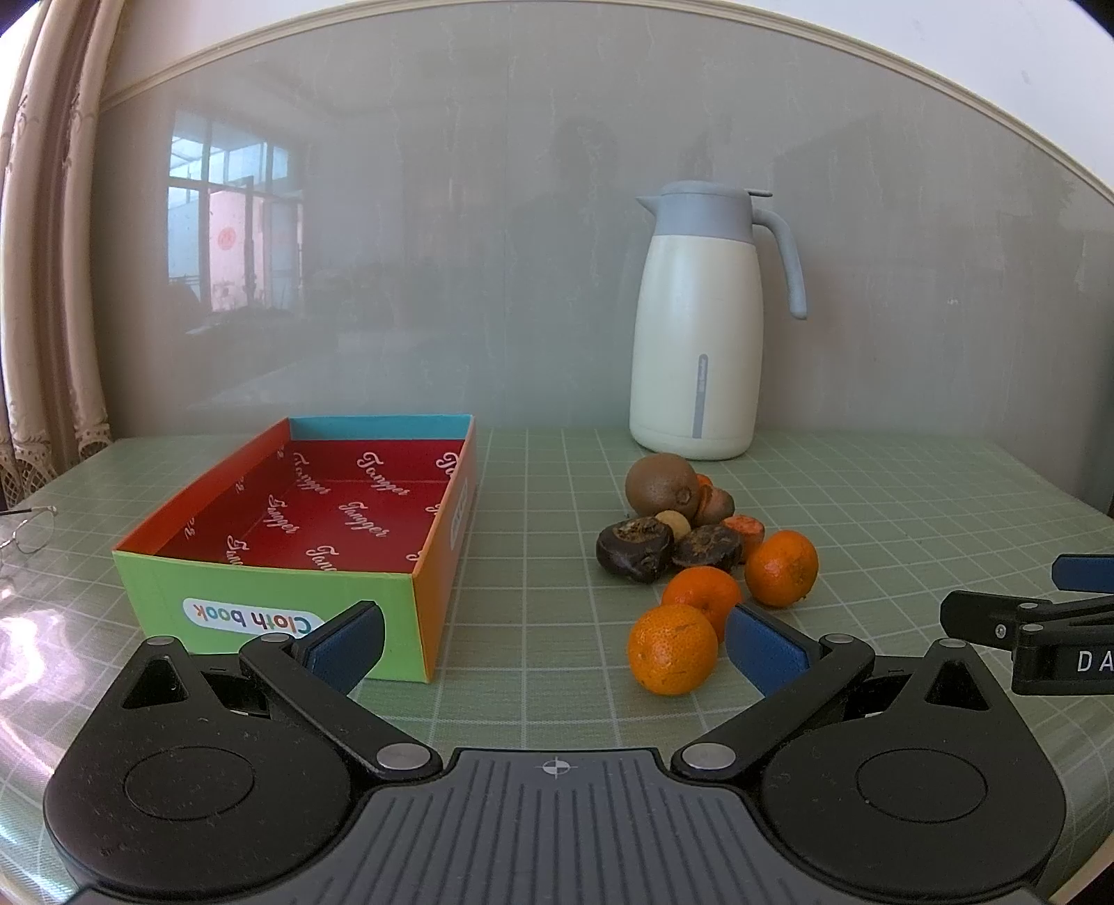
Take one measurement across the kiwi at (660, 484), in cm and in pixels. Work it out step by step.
True span ≈ 5.1 cm
Edges: (625, 480), (700, 490)
Span in the image = √((700 - 625)² + (490 - 480)²) = 76 px
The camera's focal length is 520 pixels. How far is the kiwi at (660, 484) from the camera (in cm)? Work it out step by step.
Depth = focal length · true span / span in the image = 520 · 5.1 / 76 = 34.9 cm
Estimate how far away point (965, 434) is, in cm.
60.6
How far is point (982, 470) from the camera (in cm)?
47.0
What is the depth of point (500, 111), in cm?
46.8
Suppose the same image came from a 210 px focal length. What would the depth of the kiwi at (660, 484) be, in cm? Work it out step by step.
Depth = focal length · true span / span in the image = 210 · 5.1 / 76 = 14.1 cm
